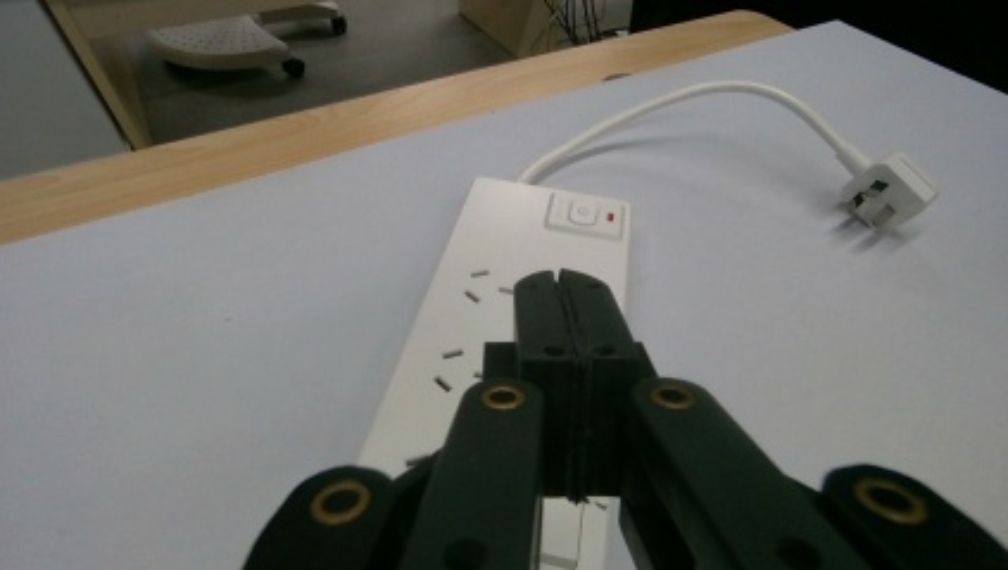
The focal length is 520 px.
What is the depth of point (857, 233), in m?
0.298
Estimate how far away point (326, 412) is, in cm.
21.0
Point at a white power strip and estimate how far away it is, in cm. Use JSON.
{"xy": [531, 229], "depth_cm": 25.1}
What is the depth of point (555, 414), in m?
0.080
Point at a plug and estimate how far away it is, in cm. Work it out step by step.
Pixel: (890, 193)
Edge pixels: (868, 169), (907, 216)
Size in pixels = sqrt((907 - 868)^2 + (216 - 169)^2) = 61 px
Physical size ≈ 3.4 cm
Distance = focal length * physical size / size in pixels = 520 * 3.4 / 61 = 29.0 cm
